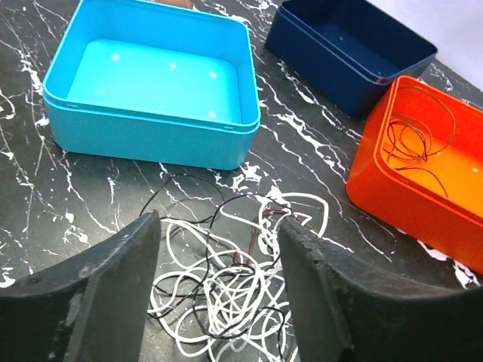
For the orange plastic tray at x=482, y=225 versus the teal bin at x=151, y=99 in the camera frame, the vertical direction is down.
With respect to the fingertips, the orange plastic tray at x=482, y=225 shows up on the right side of the frame.
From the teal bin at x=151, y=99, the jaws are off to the right as seen in the photo.
